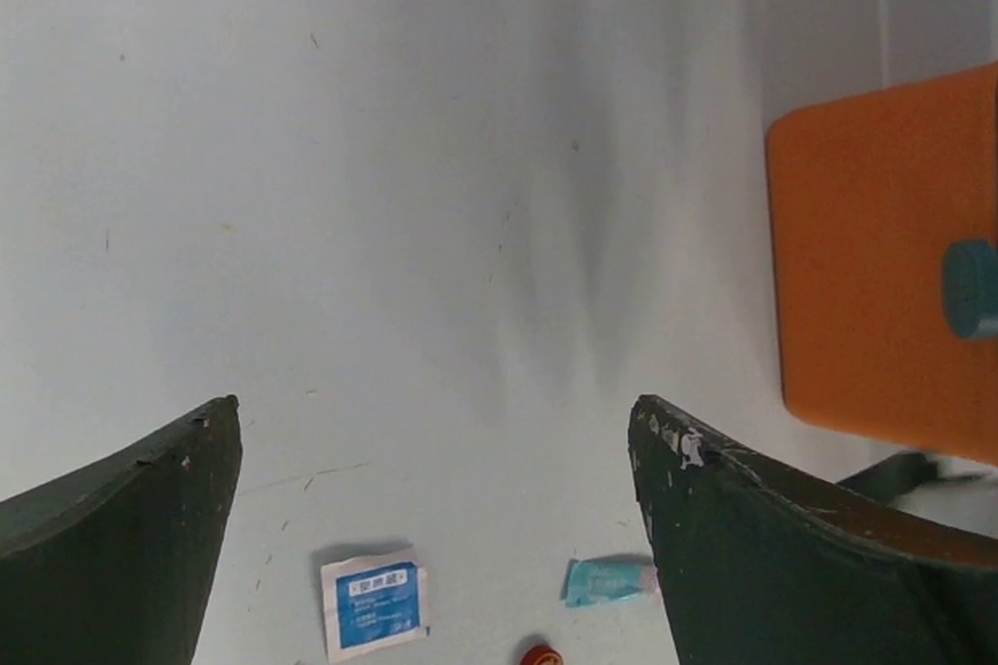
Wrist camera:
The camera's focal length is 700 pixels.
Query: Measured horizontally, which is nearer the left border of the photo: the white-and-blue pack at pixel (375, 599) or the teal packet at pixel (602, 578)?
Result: The white-and-blue pack.
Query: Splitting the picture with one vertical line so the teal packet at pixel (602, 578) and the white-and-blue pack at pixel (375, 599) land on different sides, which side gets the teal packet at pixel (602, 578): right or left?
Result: Right.
